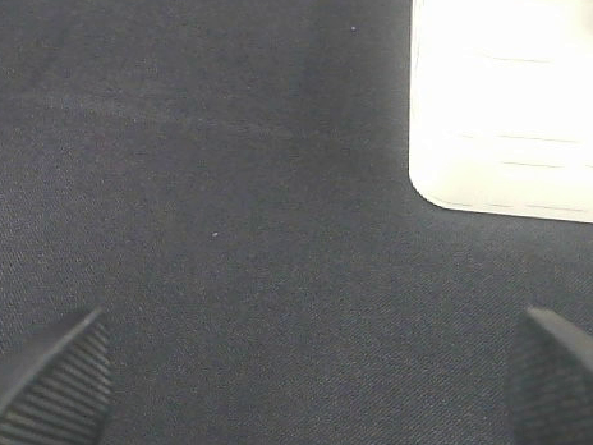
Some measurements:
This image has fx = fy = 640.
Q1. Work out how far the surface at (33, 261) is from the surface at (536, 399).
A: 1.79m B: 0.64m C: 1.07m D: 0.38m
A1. D

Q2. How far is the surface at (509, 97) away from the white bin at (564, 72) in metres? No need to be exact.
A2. 0.03m

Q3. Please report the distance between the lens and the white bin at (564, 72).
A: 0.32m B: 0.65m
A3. A

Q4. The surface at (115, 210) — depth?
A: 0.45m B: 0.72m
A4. A

